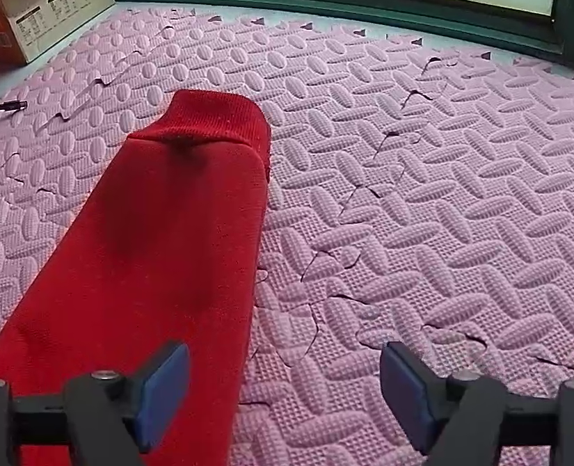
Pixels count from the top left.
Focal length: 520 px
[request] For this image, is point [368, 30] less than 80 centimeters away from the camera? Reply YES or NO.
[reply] YES
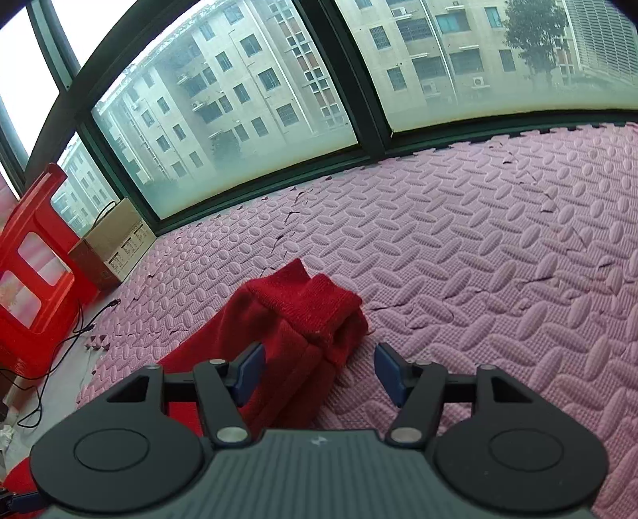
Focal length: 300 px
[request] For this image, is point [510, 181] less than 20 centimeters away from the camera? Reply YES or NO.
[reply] NO
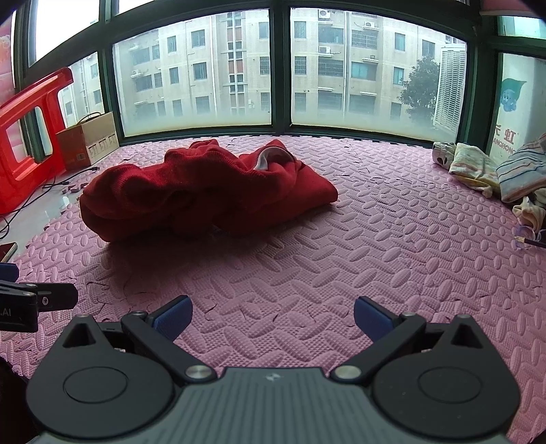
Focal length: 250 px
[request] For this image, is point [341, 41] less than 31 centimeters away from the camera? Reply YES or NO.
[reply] NO
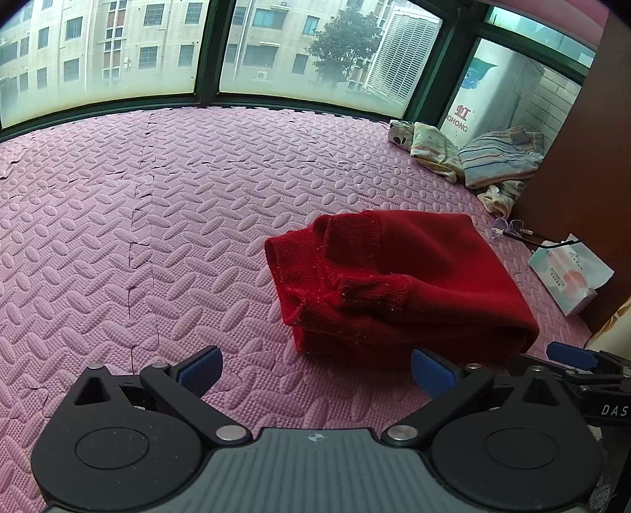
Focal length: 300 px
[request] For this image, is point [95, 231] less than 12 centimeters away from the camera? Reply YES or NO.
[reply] NO
